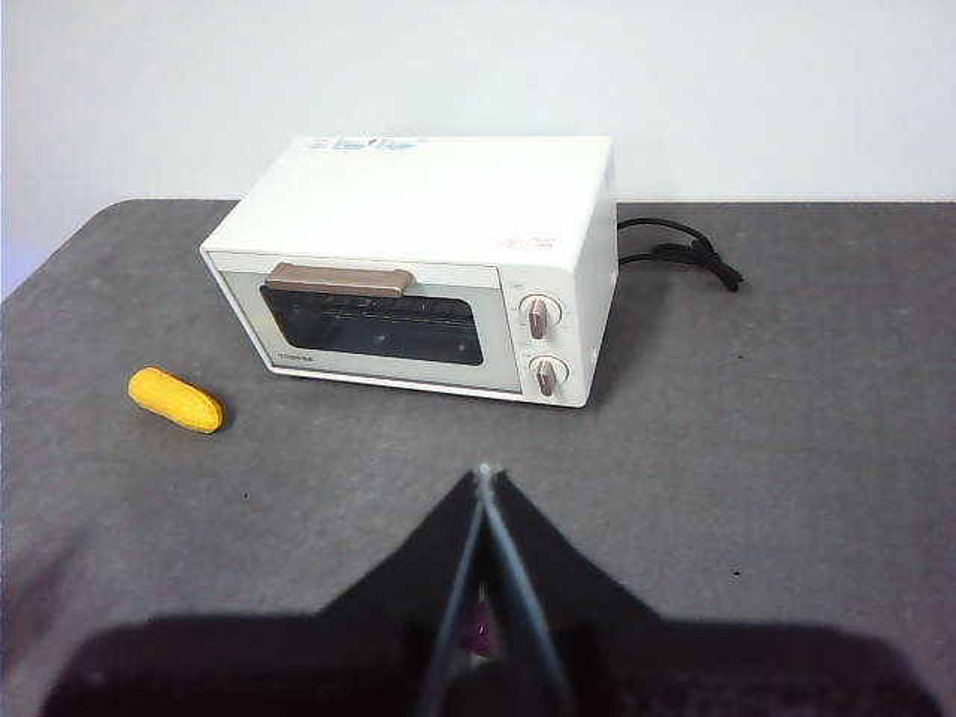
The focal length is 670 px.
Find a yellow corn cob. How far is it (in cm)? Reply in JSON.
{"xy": [154, 389], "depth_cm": 74.3}
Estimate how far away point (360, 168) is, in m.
0.694
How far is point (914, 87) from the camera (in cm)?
74.2
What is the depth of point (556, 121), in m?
0.875
